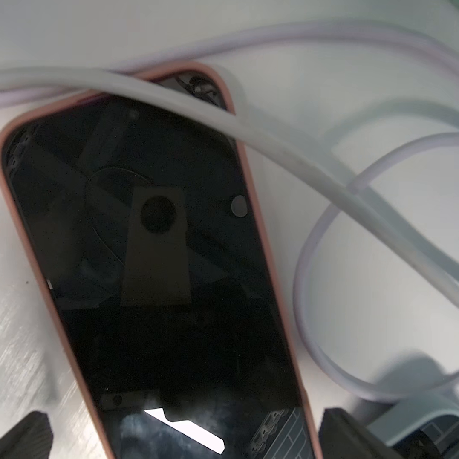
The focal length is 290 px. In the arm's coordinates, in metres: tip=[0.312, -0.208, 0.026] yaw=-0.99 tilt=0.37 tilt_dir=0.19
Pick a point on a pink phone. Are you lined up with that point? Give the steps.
Pink phone: pixel (128, 188)
Spot straight below the gripper: (183, 392)
Error right in the picture ≈ -0.019 m
Error up in the picture ≈ 0.068 m
Picture right, in the arm's axes = (cos(yaw), sin(yaw)) = (cos(-0.99), sin(-0.99)) = (0.549, -0.836)
Picture up, in the arm's axes = (-sin(yaw), cos(yaw)) = (0.836, 0.549)
Move = error right * picture right + error up * picture up = -0.019 * (0.549, -0.836) + 0.068 * (0.836, 0.549) = (0.046, 0.053) m
New position = tip + move = (0.312, -0.208) + (0.046, 0.053) = (0.358, -0.155) m
Length of the move = sqrt(0.046^2 + 0.053^2) = 0.070 m
Lined up (within 0.02 m)? 0.070 >= 0.02, so no
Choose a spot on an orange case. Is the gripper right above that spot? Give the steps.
Orange case: pixel (176, 67)
Spot straight below the gripper: (183, 392)
Error right in the picture ≈ -0.002 m
Error up in the picture ≈ 0.104 m
Picture right, in the arm's axes = (cos(yaw), sin(yaw)) = (cos(-0.99), sin(-0.99)) = (0.549, -0.836)
Picture up, in the arm's axes = (-sin(yaw), cos(yaw)) = (0.836, 0.549)
Move = error right * picture right + error up * picture up = -0.002 * (0.549, -0.836) + 0.104 * (0.836, 0.549) = (0.086, 0.059) m
New position = tip + move = (0.312, -0.208) + (0.086, 0.059) = (0.398, -0.149) m
Length of the move = sqrt(0.086^2 + 0.059^2) = 0.104 m
Lined up (within 0.02 m)? 0.104 >= 0.02, so no
